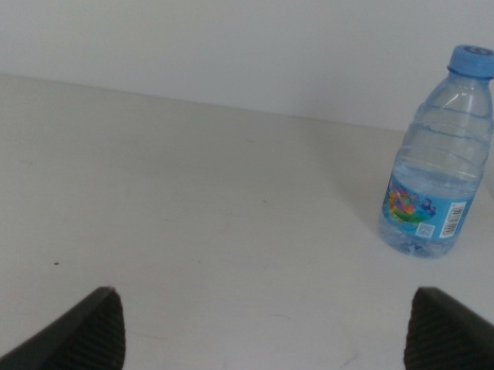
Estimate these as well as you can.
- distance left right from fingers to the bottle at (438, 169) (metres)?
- It comes to 0.138 m right.
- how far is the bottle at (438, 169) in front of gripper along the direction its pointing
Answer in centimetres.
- 24.4 cm along the approach axis.
